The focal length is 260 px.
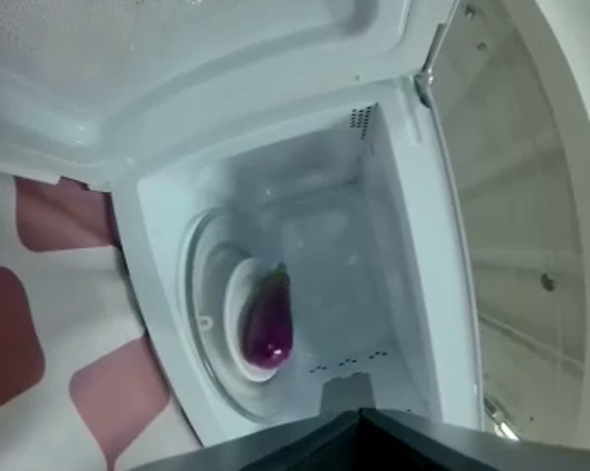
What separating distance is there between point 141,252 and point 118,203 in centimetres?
4.3

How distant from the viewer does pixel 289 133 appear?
17.9cm

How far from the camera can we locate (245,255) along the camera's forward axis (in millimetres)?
328

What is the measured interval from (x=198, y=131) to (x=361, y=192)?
11.21 inches

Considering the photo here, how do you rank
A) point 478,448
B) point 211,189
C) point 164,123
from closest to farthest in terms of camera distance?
1. point 478,448
2. point 164,123
3. point 211,189

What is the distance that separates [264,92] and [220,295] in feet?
0.536

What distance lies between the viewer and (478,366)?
138 mm

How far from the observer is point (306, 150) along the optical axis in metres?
0.274

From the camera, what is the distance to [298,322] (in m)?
0.415

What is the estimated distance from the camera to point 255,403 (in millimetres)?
215

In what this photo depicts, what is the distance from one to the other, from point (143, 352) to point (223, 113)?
0.604 ft

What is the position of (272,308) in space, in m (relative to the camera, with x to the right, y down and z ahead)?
(-0.024, 0.075, 0.260)

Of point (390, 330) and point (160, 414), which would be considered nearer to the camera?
point (160, 414)

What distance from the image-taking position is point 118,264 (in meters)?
0.196

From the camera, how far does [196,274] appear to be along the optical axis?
21.2cm

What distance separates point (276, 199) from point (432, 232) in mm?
289

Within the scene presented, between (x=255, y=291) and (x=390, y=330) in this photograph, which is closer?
(x=255, y=291)

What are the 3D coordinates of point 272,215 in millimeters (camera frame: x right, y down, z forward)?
(-36, -33, 427)

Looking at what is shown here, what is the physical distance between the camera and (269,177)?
348mm

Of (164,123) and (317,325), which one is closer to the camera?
(164,123)

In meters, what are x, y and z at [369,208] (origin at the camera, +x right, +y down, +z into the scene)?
(0.111, -0.043, 0.379)

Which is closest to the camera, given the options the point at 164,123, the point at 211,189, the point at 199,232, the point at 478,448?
the point at 478,448

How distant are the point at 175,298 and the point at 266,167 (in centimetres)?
18.3
